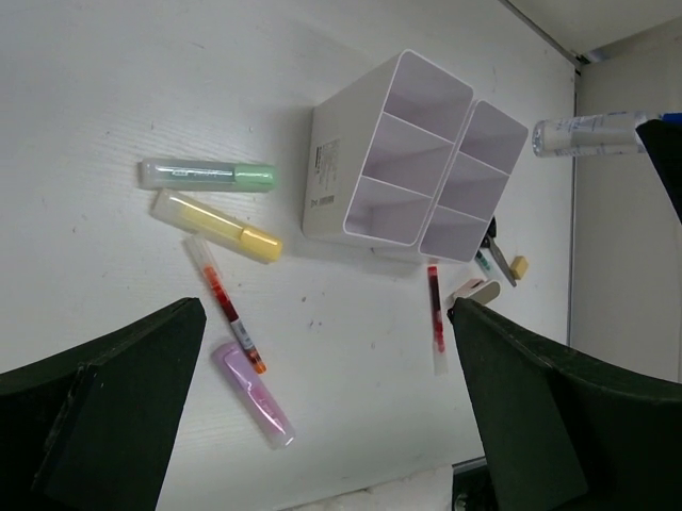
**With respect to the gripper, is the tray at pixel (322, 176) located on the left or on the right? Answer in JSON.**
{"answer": "left"}

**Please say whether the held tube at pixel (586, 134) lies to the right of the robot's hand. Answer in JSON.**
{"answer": true}

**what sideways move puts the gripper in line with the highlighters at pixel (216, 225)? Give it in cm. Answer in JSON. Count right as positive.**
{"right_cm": -10.3}

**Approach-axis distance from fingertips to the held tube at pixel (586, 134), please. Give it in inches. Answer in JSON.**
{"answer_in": 8.2}

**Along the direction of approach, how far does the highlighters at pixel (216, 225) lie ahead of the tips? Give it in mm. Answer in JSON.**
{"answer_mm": 169}

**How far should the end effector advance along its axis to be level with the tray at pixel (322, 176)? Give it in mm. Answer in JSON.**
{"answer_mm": 235}

